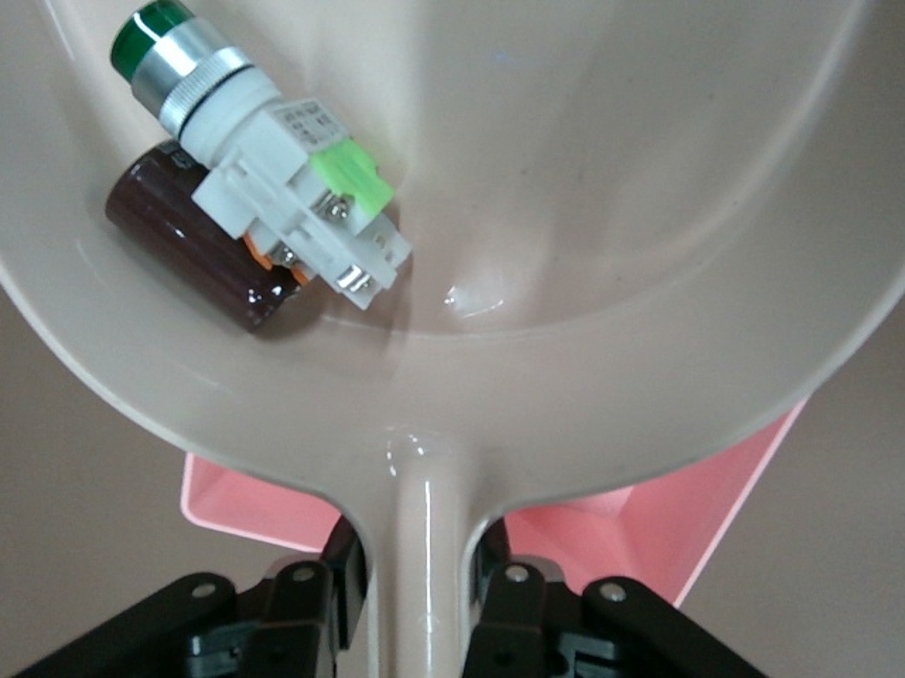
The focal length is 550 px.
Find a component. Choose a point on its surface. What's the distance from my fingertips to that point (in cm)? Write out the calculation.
Where the fingertips would meet: pixel (422, 552), depth ≈ 16.4 cm
Component: pixel (290, 187), depth ≈ 13.7 cm
Ahead = object depth - fingertip depth = 13.7 - 16.4 = -2.7 cm
Right of the fingertips ≈ -3.1 cm
Down from the fingertips ≈ -10.2 cm
Distance = √(ahead² + right² + down²) = √((-2.7)² + (-3.1)² + (-10.2)²) = 11.0 cm
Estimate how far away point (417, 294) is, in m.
0.174
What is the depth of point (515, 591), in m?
0.112
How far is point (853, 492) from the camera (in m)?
0.435
